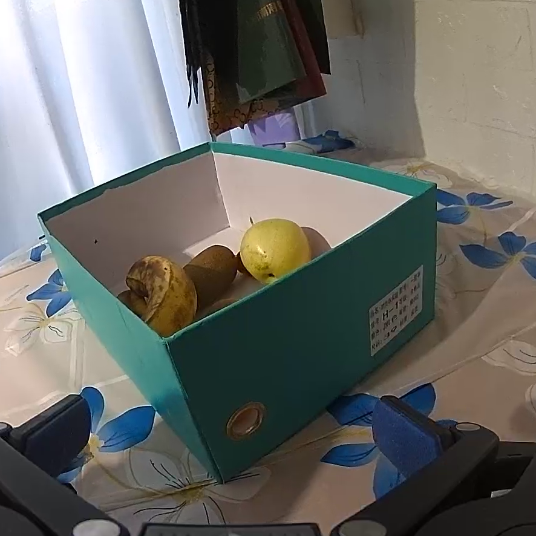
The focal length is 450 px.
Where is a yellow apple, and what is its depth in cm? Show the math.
Position in the image: (276, 248)
Edges: (243, 263), (302, 230)
Size in pixels = √((302 - 243)² + (263 - 230)²) = 68 px
Actual size ≈ 5.8 cm
Distance from the camera = focal length · actual size / size in pixels = 450 · 5.8 / 68 = 38.4 cm
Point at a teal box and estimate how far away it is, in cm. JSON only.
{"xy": [236, 382], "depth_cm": 22.1}
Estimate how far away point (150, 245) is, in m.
0.491
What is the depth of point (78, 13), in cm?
55.5
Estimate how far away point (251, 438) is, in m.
0.244
